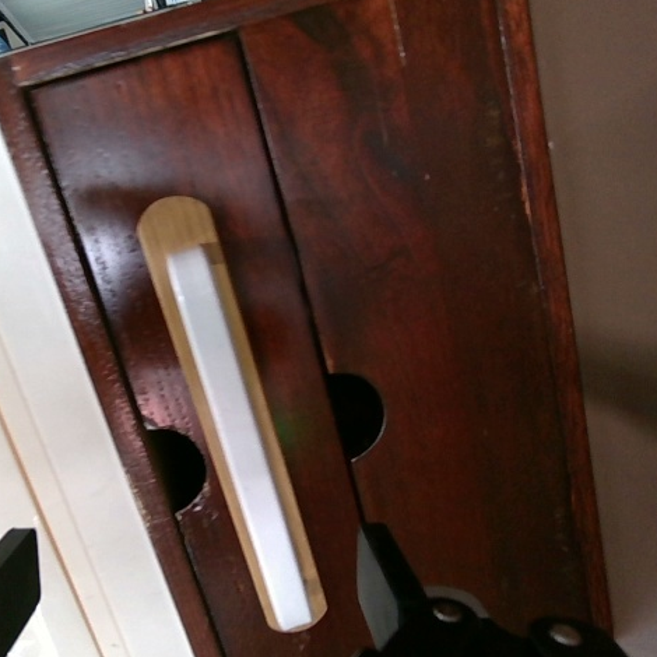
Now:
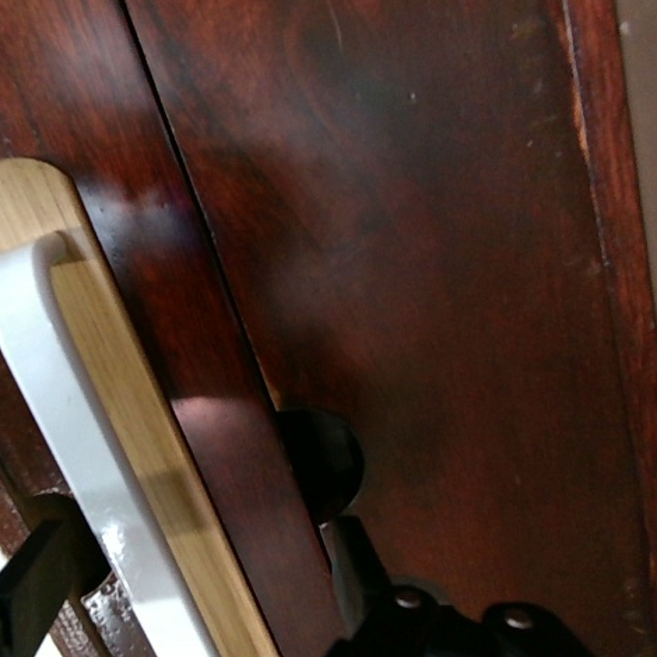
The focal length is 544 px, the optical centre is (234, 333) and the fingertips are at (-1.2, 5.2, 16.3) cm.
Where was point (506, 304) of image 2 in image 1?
[480, 309]
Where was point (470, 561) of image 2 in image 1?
[453, 490]
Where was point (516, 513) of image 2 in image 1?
[484, 456]
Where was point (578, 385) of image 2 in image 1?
[524, 367]
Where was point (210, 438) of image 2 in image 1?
[281, 392]
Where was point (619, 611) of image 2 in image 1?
[552, 533]
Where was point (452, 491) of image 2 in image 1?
[442, 438]
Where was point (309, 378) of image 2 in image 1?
[352, 351]
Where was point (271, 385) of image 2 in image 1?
[328, 355]
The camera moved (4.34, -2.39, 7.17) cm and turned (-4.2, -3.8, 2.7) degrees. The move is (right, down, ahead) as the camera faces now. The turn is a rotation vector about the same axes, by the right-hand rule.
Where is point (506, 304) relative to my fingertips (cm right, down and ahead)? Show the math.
Same point in image 1: (480, 309)
Lens distortion: small
Corrected for the turn = (480, 309) rotated by (4.2, 3.8, -2.7) degrees = (524, 254)
Disparity in y = 254 − 304 = -50 px
Pixels from centre = 254 − 333 = -79 px
Depth = (focal length × move down − pixels from centre × move ahead) ÷ disparity = (544 × (-2.39) − (-79) × 7.17) ÷ (-50) = (-1300.16 − (-566.43)) ÷ (-50) = -733.73 ÷ (-50) = 14.7 cm
Right of the camera = (x − centre x) × depth ÷ focal length = (506 − 234) × 14.7 ÷ 544 = 7.3 cm
Down from the camera = (y − centre y) × depth ÷ focal length = (304 − 333) × 14.7 ÷ 544 = -0.8 cm
Offset = (right, down, depth) − fingertips = (7.3, -0.8, 14.7) − (-1.2, 5.2, 16.3) = (8.5, -6.0, -1.6) cm
If I closed now, would that point be between the fingertips? no
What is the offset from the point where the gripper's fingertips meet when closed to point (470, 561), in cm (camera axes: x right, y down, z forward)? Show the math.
Same point in image 1: (453, 490)
Lens distortion: small
Corrected for the turn = (453, 490) rotated by (4.2, 3.8, -2.7) degrees = (498, 440)
Disparity in y = 440 − 561 = -121 px
Pixels from centre = 440 − 333 = 107 px
Depth = (focal length × move down − pixels from centre × move ahead) ÷ disparity = (544 × (-2.39) − 107 × 7.17) ÷ (-121) = (-1300.16 − 767.19) ÷ (-121) = -2067.35 ÷ (-121) = 17.1 cm
Right of the camera = (x − centre x) × depth ÷ focal length = (470 − 234) × 17.1 ÷ 544 = 7.4 cm
Down from the camera = (y − centre y) × depth ÷ focal length = (561 − 333) × 17.1 ÷ 544 = 7.2 cm
Offset = (right, down, depth) − fingertips = (7.4, 7.2, 17.1) − (-1.2, 5.2, 16.3) = (8.6, 2.0, 0.8) cm
If I closed now, would that point be between the fingertips? no
